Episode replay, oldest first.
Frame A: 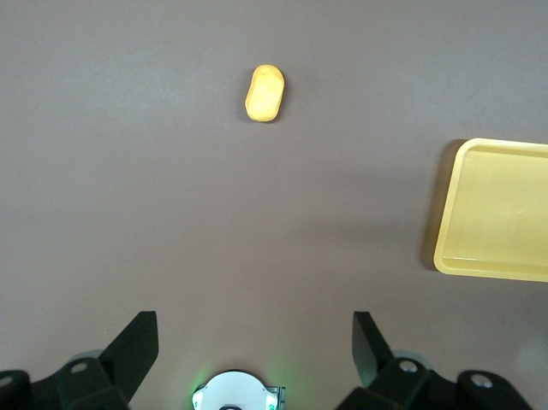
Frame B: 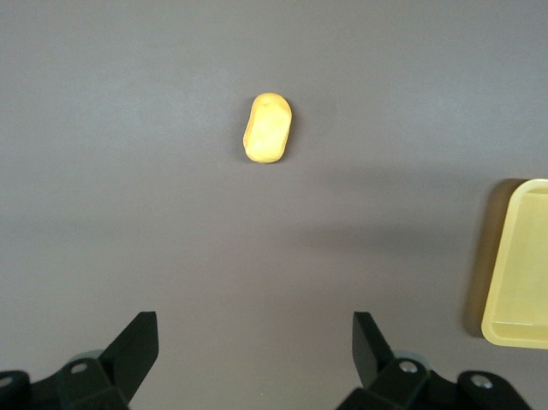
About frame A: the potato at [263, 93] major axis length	3.7 inches
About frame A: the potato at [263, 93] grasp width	2.2 inches
